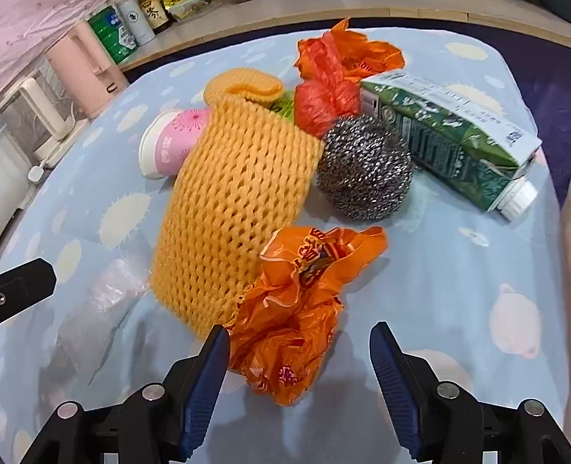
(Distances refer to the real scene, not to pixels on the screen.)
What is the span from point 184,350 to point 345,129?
15.6cm

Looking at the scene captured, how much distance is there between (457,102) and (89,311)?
308mm

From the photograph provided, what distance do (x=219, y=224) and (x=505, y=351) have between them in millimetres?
161

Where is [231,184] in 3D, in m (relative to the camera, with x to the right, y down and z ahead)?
(-0.027, -0.024, 0.151)

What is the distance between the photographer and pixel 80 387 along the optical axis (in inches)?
6.74

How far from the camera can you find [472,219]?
0.165m

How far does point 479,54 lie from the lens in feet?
0.905

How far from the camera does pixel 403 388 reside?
0.246 feet

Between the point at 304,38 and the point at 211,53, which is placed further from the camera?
the point at 211,53

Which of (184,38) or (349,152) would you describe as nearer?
(349,152)

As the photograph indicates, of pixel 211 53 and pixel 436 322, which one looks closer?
pixel 436 322

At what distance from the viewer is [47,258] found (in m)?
0.278

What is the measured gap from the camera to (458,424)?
0.182 feet

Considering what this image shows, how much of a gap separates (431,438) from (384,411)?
0.073 metres

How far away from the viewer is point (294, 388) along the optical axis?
4.94 inches

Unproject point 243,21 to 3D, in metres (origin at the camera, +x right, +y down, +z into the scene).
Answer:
(-0.084, -0.400, 0.484)

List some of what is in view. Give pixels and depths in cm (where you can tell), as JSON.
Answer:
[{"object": "orange foam net", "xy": [238, 199]}, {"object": "crumpled orange plastic bag", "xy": [298, 303], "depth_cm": 12.3}, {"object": "steel scourer", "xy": [365, 166], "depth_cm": 14.9}, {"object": "green carton", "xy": [447, 136], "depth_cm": 15.4}, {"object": "pink paper cup", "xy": [170, 142], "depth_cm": 22.7}]

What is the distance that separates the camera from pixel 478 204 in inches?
6.38
